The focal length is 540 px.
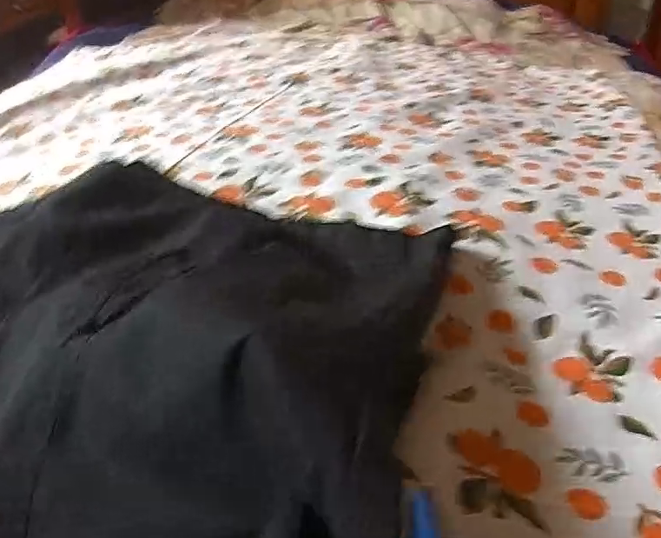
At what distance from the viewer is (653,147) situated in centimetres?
56.4

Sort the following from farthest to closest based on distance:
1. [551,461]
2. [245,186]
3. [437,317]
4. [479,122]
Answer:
[479,122], [245,186], [437,317], [551,461]

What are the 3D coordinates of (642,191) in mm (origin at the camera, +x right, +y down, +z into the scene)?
(314, -92, 479)

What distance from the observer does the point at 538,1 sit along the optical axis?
161.9 cm

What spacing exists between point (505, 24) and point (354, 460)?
1.55 metres

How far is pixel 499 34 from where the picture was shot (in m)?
1.33

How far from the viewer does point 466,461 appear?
217 mm

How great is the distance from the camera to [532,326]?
0.33 m

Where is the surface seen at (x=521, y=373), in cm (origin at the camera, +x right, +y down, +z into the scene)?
(10.9, 5.7, 28.7)

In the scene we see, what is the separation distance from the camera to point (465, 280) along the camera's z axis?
360mm

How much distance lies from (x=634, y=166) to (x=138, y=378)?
55.9 cm

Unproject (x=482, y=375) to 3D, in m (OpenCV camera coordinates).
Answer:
(0.083, 0.056, 0.279)

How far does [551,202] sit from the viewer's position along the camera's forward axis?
18.54 inches

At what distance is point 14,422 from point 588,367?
30.2 cm

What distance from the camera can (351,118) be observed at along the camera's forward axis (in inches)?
25.32

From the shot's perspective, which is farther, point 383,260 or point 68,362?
point 383,260

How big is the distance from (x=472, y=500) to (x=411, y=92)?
2.193 feet

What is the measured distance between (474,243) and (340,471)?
282mm

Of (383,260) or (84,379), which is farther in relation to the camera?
(383,260)

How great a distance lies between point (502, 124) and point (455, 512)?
57.2cm

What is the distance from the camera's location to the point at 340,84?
30.94 inches

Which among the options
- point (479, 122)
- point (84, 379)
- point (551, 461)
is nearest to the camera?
point (84, 379)

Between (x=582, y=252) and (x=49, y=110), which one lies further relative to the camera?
(x=49, y=110)
